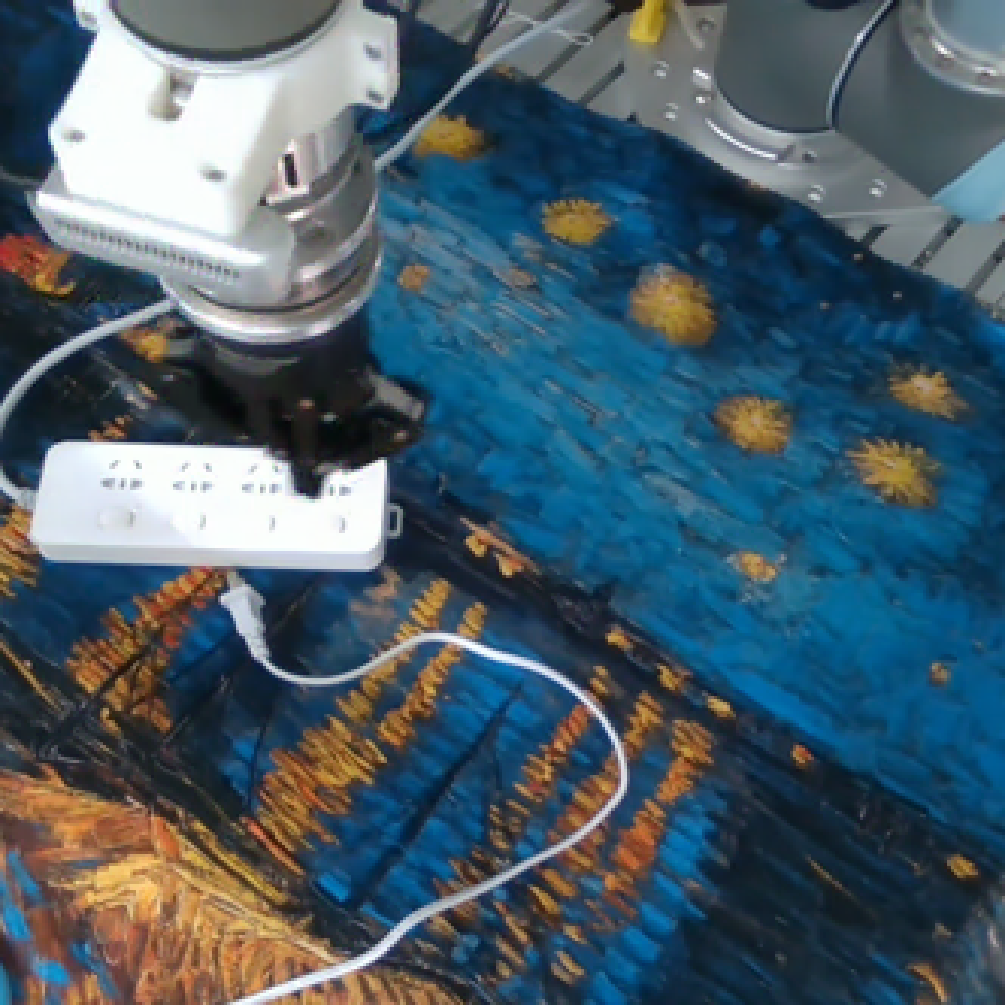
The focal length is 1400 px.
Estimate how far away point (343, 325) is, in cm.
55.9
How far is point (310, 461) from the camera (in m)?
0.661
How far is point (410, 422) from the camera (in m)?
0.616
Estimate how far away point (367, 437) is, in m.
0.630
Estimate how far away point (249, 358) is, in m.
0.556
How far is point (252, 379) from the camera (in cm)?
56.8
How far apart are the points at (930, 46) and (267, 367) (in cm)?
50.1
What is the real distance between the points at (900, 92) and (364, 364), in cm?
46.5
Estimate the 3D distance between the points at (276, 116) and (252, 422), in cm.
20.9
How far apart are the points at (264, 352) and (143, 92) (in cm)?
12.7
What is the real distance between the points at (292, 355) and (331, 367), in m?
0.024
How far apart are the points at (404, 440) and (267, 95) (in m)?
0.206
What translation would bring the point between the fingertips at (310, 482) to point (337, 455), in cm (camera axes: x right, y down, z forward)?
2.1, -1.0, -5.6
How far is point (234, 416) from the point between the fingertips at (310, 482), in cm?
6.7
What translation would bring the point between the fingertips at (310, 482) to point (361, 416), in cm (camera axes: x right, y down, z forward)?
3.2, -2.9, -5.4
